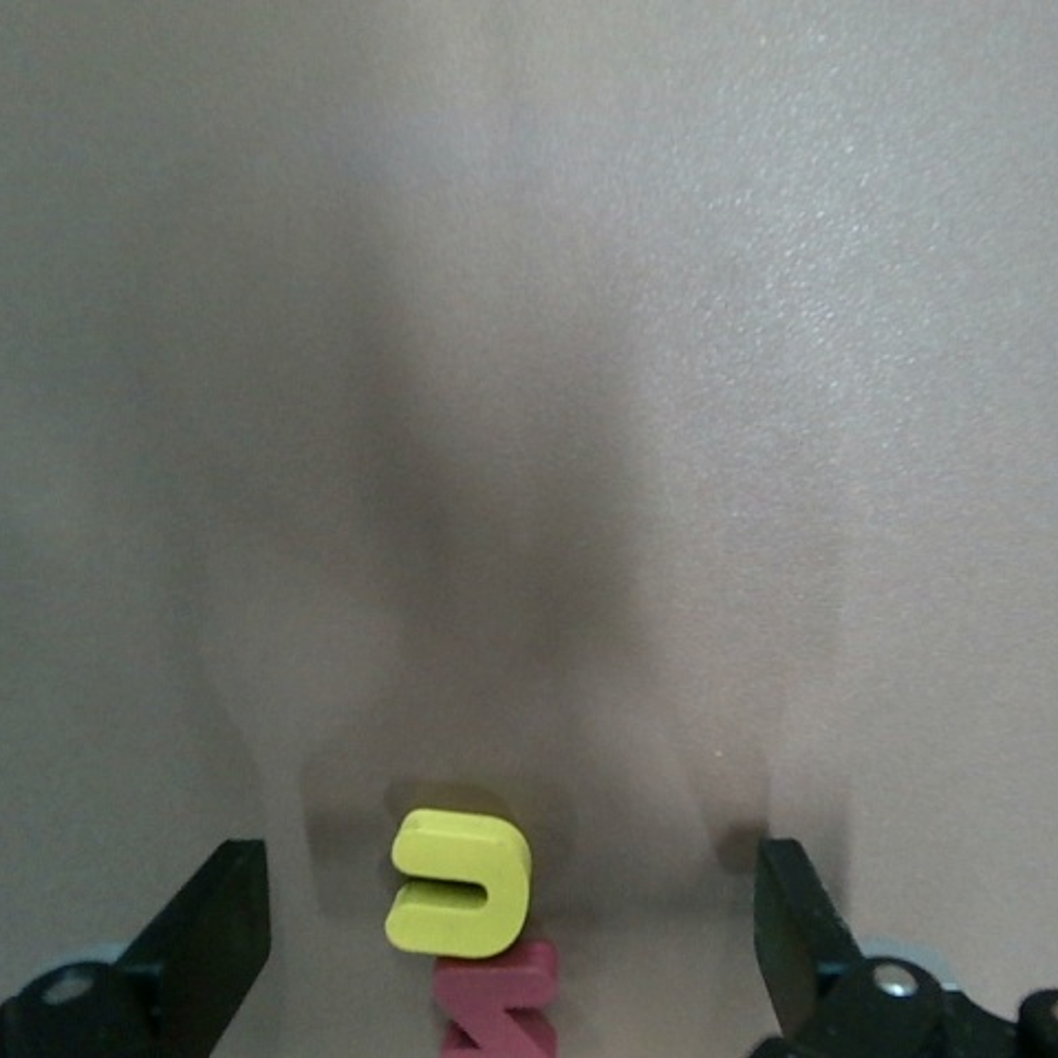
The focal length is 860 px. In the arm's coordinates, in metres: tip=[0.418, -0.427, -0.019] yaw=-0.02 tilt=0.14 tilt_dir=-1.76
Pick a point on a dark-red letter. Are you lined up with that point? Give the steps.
Dark-red letter: pixel (499, 1003)
Where the gripper would land: (513, 861)
Error right in the image ≈ -0.002 m
Error up in the image ≈ -0.017 m
Image right, in the arm's axes = (cos(yaw), sin(yaw)) = (cos(-0.02), sin(-0.02)) = (1.000, -0.020)
Image up, in the arm's axes = (-sin(yaw), cos(yaw)) = (0.020, 1.000)
Move = error right × image right + error up × image up = -0.002 × (1.000, -0.020) + (-0.017) × (0.020, 1.000) = (-0.002, -0.017) m
Target = tip + move = (0.418, -0.427) + (-0.002, -0.017) = (0.416, -0.444) m
Length of the move = √((-0.002)² + (-0.017)²) = 0.017 m
Lined up (within 0.02 m)? 0.017 < 0.02, so yes
